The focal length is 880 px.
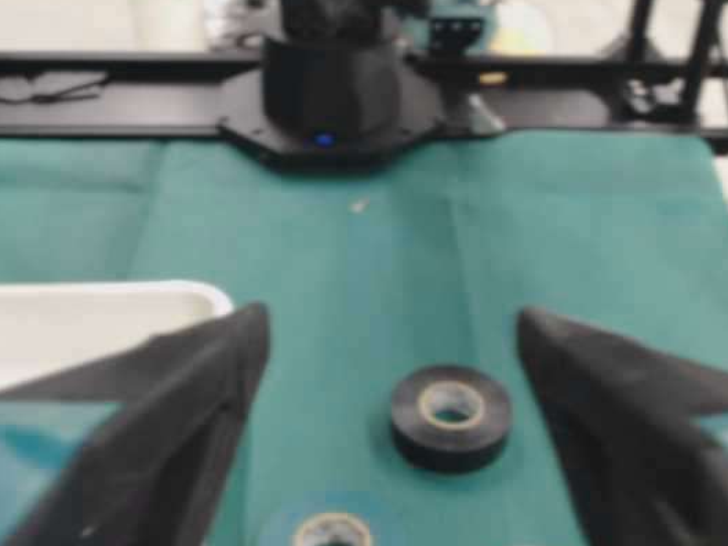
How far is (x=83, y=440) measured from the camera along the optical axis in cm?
9.6

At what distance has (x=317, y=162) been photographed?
2.499 feet

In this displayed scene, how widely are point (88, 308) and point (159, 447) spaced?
452mm

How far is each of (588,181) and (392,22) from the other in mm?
220

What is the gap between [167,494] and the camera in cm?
13.3

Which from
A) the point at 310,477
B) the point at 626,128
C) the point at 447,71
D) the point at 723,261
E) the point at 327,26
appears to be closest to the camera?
the point at 310,477

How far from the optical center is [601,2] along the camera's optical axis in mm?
3037

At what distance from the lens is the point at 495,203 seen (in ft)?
2.39

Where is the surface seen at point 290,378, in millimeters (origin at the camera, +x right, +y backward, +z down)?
(-46, -543, 65)

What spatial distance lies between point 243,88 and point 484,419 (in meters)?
0.48

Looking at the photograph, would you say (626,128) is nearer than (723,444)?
No

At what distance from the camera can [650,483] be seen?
11.1 centimetres

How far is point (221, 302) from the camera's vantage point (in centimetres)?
53.4

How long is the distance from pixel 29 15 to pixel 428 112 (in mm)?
2381

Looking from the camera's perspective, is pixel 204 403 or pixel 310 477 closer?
pixel 204 403

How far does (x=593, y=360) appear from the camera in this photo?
0.13 meters

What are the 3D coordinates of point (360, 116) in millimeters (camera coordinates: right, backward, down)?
(-3, -769, -137)

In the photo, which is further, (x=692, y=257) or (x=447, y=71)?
(x=447, y=71)

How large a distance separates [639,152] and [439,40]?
26.2 centimetres

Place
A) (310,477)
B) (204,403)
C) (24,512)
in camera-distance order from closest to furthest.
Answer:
1. (24,512)
2. (204,403)
3. (310,477)

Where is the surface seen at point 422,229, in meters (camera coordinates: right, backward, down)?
(0.046, -0.691, -0.034)

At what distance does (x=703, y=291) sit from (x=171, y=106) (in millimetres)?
525

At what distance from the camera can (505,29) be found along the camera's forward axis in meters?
2.37
